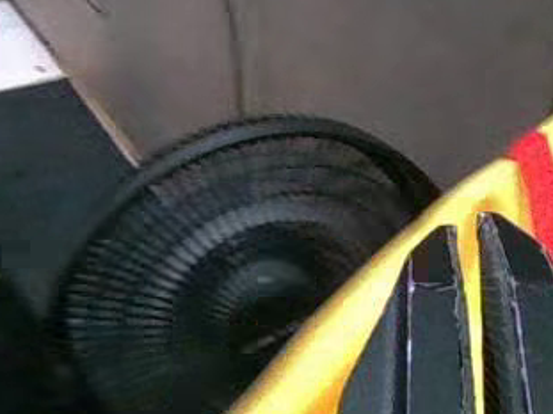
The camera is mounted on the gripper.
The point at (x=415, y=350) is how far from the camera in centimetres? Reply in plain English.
It's about 8.1 cm away.
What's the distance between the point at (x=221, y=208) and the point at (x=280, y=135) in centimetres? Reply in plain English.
It comes to 6.8 cm.
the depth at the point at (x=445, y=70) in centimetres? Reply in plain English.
51.7 cm, roughly.
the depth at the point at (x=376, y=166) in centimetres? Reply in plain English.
Approximately 53.8 cm.
